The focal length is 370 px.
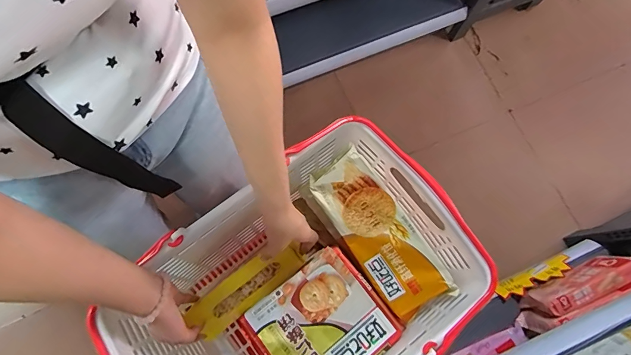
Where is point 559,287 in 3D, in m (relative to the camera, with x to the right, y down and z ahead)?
(0.574, 0.260, 0.866)

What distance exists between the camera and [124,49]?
32.5 cm

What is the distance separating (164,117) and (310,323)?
12.61 inches

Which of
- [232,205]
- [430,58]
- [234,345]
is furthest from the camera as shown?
[430,58]

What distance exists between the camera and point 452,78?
1289 millimetres

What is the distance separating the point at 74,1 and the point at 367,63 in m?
1.276

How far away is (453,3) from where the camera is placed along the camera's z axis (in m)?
1.112

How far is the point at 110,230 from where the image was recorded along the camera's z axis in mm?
489

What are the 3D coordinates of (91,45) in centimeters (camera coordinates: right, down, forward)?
(-18.8, -11.1, 30.9)

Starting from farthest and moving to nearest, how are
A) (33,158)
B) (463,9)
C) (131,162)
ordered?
(463,9)
(131,162)
(33,158)

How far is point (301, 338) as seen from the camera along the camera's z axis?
1.608ft

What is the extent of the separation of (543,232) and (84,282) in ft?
4.066

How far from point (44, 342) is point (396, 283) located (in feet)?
4.025

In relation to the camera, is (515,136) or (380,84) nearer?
(515,136)

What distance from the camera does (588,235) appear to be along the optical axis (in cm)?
104.0

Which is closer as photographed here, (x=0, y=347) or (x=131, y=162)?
(x=131, y=162)

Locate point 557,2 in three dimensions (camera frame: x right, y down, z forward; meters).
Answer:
(0.876, -0.633, 1.332)

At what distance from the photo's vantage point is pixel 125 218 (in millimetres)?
514

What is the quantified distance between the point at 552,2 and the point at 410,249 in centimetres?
132.7

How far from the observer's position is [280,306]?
498 mm

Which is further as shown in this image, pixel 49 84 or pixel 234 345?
pixel 234 345

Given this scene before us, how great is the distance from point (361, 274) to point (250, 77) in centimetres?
32.0

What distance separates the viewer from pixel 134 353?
0.452 meters
